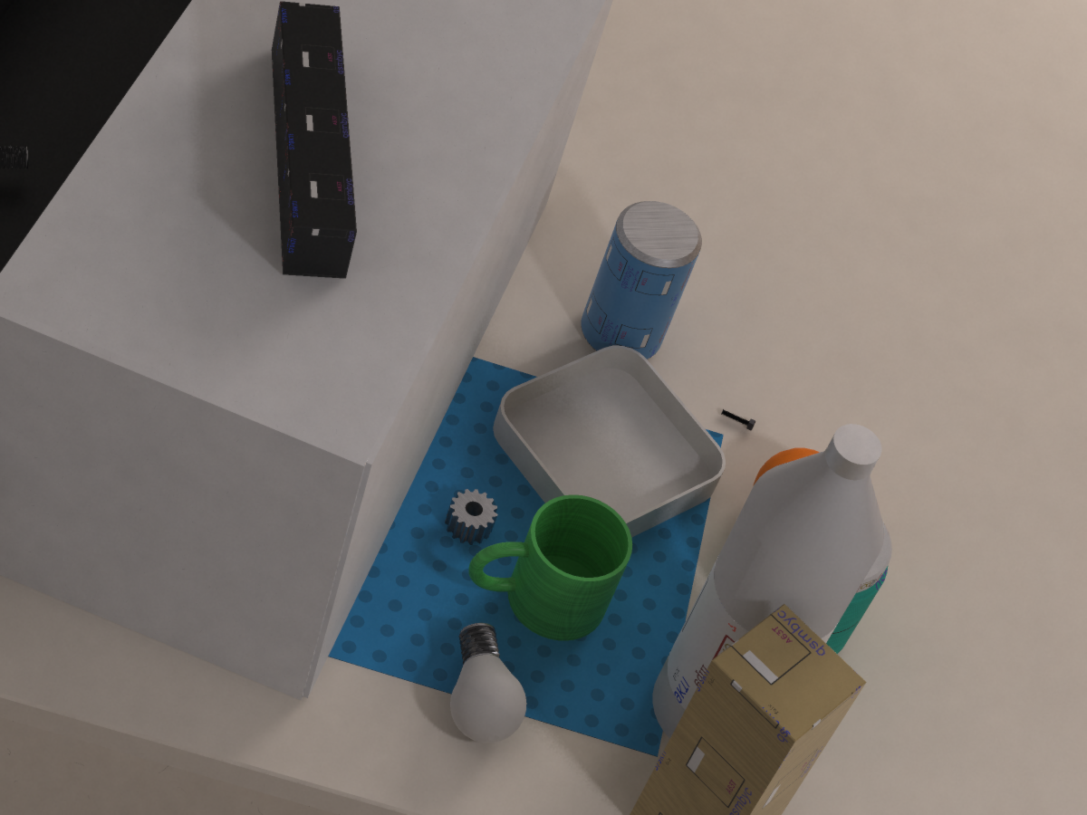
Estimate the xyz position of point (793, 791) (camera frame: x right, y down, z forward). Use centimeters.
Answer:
(16.2, 24.9, 146.9)

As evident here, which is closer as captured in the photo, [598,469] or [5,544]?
[5,544]

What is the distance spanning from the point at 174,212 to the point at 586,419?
430 millimetres

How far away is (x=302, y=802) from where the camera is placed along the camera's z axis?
59.03 inches

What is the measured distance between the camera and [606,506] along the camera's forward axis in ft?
5.167

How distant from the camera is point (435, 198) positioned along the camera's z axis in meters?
1.453

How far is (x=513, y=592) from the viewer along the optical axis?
5.220 ft

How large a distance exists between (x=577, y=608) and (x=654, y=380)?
24.1 centimetres

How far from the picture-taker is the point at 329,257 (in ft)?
4.517

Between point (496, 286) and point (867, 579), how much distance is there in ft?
1.168

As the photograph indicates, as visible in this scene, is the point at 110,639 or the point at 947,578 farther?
the point at 947,578

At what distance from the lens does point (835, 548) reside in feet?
4.502

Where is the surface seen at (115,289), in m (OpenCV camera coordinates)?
(-0.255, -0.070, 1.350)

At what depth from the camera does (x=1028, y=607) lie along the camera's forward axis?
5.586 ft

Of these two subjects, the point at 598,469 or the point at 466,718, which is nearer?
the point at 466,718

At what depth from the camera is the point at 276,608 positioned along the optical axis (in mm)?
1445

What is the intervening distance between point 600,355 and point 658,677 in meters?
0.278

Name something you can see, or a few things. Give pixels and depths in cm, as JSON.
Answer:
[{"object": "bolt", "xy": [739, 419], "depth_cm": 174.6}, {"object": "bottle", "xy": [783, 560], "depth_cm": 138.0}]
